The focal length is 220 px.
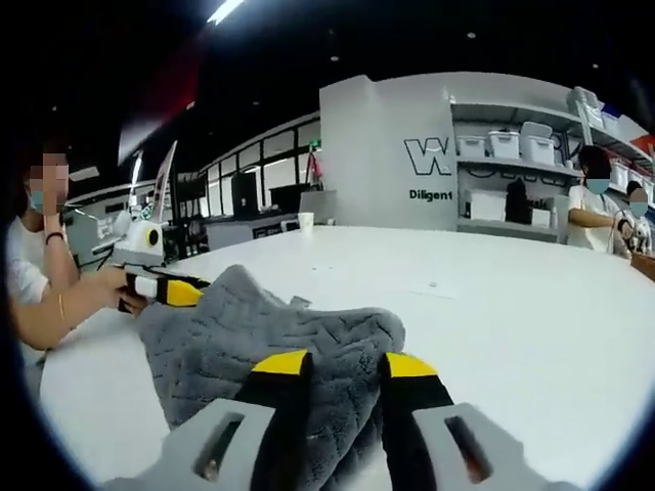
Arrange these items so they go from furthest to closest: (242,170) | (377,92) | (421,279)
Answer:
(242,170) > (377,92) > (421,279)

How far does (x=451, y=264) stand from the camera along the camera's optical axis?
16.67 inches

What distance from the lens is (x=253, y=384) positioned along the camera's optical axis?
2.80 inches

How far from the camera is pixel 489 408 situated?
3.87 inches

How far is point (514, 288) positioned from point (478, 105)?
79.49 inches

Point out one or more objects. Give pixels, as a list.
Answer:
- towel [246, 322]

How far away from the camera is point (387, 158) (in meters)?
2.43

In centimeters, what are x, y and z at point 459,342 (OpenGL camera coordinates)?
(12.6, -9.0, -18.5)

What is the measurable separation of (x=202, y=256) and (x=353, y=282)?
0.55 metres

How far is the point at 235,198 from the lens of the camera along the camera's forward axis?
263.6 cm

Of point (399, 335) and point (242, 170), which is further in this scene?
point (242, 170)

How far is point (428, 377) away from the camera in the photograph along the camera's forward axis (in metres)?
0.08

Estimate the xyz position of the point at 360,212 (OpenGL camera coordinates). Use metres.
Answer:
(0.292, 0.521, -2.606)

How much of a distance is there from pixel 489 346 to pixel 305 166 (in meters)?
4.00

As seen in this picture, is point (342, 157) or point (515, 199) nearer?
point (515, 199)

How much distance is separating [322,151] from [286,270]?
257.2 cm

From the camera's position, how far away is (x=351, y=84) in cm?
218.6

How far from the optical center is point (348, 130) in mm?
2396
